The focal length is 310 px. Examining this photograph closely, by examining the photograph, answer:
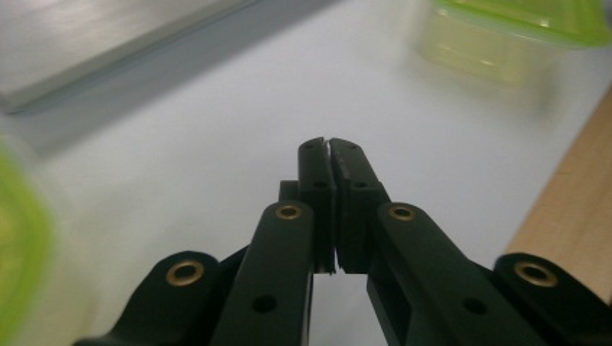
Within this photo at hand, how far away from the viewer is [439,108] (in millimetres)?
212

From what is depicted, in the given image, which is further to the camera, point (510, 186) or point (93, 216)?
point (510, 186)

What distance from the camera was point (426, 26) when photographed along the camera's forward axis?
0.260 metres

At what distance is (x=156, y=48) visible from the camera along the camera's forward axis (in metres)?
0.216

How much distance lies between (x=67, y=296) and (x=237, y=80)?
0.152 meters

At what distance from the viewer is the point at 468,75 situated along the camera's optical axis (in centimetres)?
23.2

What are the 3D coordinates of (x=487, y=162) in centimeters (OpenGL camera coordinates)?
(11.3, 0.6, -19.2)

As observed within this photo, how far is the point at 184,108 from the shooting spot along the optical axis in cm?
19.5

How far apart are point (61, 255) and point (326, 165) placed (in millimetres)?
133

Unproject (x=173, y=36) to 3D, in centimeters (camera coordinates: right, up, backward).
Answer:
(-9.2, 9.6, -21.9)

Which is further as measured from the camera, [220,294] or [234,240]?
[234,240]

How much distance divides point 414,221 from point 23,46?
249 millimetres

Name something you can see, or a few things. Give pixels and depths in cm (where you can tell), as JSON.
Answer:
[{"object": "white table", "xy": [217, 144], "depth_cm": 18.3}, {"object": "green container", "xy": [505, 36]}]

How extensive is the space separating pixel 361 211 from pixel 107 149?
158 millimetres

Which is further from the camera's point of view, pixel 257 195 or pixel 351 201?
pixel 257 195

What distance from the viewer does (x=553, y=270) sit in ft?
0.201

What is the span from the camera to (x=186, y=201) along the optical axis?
0.163 m

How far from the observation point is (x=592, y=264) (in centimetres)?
17.4
